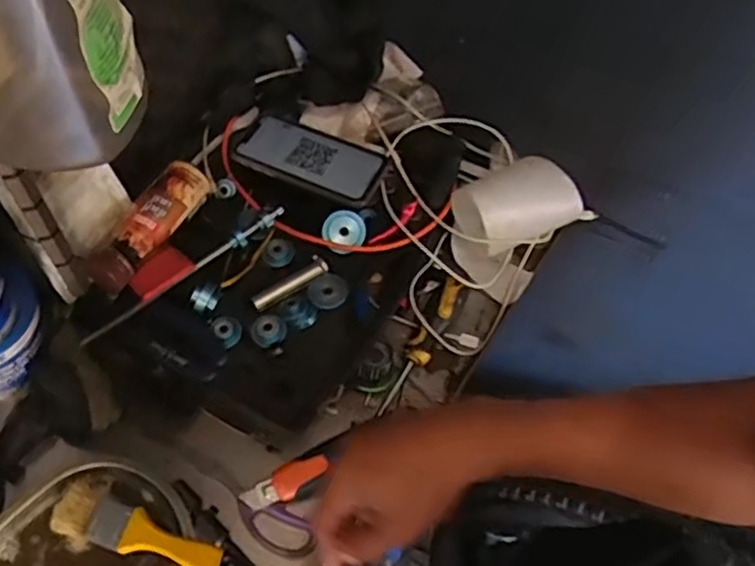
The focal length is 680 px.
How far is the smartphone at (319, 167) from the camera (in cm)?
69.6
